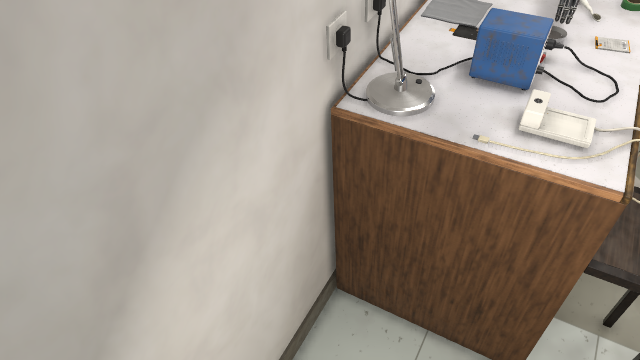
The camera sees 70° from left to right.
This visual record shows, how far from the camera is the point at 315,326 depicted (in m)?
1.61

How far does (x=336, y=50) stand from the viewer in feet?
3.48

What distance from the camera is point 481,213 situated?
3.612 ft

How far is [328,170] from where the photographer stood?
1.29m

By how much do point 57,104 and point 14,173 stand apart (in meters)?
0.09

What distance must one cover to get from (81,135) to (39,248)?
0.469 feet

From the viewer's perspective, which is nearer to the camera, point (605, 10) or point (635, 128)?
point (635, 128)

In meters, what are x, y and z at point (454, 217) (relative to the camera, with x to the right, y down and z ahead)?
(0.339, 0.095, 1.156)

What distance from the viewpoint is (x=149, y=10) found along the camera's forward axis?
572 millimetres

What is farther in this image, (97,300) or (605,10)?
(605,10)

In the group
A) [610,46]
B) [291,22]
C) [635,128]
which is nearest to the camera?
[291,22]

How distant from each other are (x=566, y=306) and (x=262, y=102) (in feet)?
4.50

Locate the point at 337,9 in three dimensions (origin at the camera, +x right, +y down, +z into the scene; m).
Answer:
(0.039, -0.379, 1.019)

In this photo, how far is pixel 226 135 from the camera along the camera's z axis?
2.635 ft

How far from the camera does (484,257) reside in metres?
1.20

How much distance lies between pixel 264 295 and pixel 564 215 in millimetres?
730

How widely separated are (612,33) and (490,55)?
48.1 cm

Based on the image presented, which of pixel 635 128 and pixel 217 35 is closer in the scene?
pixel 217 35

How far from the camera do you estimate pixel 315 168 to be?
120.3cm

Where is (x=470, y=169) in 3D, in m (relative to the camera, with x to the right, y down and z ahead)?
(0.338, -0.024, 1.030)

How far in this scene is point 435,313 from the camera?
148.8 centimetres

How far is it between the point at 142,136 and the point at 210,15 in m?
0.20

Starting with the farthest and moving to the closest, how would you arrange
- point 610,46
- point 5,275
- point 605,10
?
point 605,10
point 610,46
point 5,275
